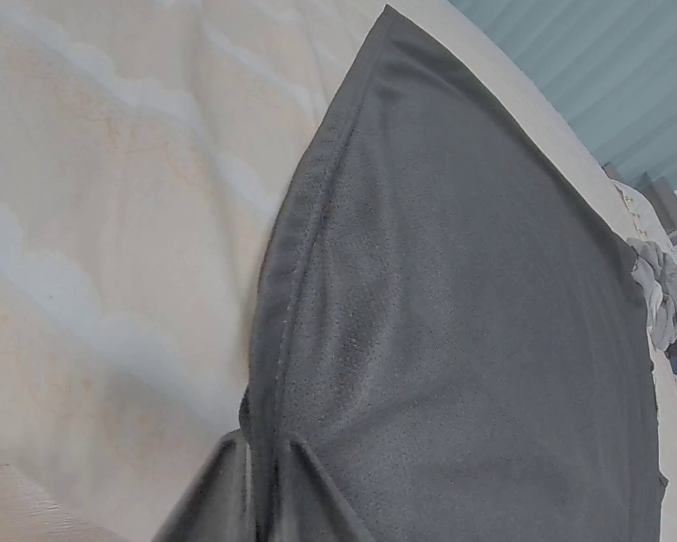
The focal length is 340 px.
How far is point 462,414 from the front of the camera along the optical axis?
165 millimetres

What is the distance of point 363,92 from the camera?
215 mm

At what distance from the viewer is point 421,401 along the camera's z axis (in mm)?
150

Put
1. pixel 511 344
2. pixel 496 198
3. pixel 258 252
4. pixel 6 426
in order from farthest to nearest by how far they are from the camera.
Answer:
pixel 496 198 → pixel 511 344 → pixel 258 252 → pixel 6 426

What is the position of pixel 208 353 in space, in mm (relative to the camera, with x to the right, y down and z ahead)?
(-36, 24, 90)

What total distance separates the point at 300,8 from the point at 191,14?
0.12 meters

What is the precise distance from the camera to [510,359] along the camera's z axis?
0.696 feet

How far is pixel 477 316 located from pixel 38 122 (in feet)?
0.77

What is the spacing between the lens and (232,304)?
0.332 ft

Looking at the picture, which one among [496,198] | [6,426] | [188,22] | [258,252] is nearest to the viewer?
[6,426]

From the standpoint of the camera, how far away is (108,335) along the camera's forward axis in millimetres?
75

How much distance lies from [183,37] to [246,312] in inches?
5.45

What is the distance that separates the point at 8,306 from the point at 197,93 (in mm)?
110

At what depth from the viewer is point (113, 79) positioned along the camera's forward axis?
0.335 ft

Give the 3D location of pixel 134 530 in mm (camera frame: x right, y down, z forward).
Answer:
(-55, 78, 73)

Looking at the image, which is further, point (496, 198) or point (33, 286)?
point (496, 198)

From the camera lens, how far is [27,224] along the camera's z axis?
69 mm

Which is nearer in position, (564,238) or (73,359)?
(73,359)

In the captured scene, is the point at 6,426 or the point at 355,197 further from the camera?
the point at 355,197

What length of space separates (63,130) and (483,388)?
227mm

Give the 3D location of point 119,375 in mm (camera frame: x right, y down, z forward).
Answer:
(-56, 28, 74)

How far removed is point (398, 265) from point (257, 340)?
0.09 metres

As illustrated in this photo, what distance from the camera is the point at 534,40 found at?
4.027ft
